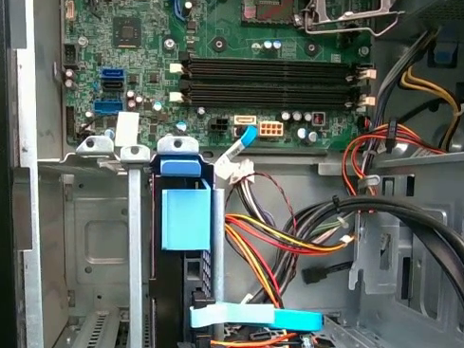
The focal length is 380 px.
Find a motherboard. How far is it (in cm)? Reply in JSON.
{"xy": [209, 60], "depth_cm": 28.9}
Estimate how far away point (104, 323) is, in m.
0.281
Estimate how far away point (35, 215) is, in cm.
14.6
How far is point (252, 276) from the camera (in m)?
0.328
